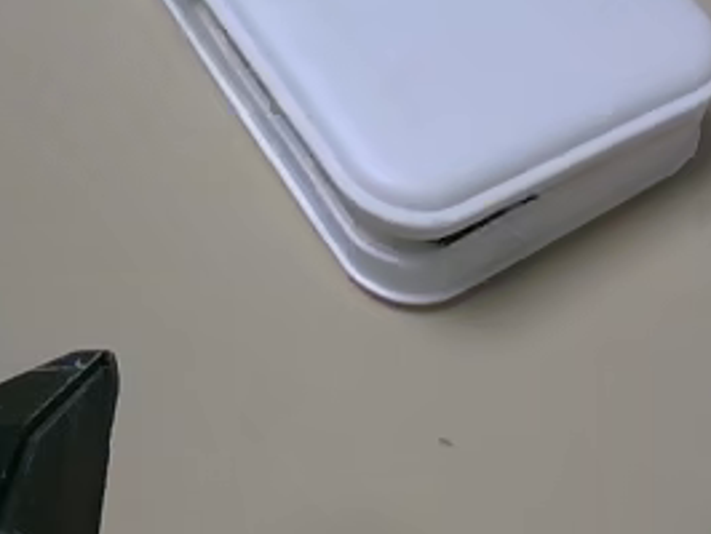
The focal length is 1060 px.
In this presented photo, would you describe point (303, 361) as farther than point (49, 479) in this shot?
Yes

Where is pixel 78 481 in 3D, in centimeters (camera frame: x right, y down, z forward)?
(-2.8, 2.2, 10.5)

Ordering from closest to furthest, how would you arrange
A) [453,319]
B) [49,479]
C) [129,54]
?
1. [49,479]
2. [453,319]
3. [129,54]

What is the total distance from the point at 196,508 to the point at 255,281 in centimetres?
5.3

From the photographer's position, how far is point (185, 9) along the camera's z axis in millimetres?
260

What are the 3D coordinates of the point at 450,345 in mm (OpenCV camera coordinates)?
(21, 17, 231)

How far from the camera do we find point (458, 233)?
8.48 inches

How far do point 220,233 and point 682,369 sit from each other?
0.107m

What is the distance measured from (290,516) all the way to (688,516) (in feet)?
0.264

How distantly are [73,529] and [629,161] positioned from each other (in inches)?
6.17

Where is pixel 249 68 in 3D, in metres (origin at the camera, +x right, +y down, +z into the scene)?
(-0.023, -0.043, 0.230)

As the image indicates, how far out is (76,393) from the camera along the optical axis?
4.22 inches

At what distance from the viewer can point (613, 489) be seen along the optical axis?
214 millimetres

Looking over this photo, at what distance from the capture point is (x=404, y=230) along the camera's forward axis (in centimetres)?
20.5

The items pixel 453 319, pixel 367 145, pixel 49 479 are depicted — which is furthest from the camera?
pixel 453 319

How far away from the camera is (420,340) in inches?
9.11

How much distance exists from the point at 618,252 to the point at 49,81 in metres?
0.145

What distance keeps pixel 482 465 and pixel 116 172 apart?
110mm

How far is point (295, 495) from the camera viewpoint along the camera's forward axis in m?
0.215

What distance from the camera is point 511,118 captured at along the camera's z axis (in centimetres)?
20.6

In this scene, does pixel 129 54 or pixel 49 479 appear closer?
pixel 49 479

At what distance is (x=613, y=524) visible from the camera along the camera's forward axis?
0.211 meters
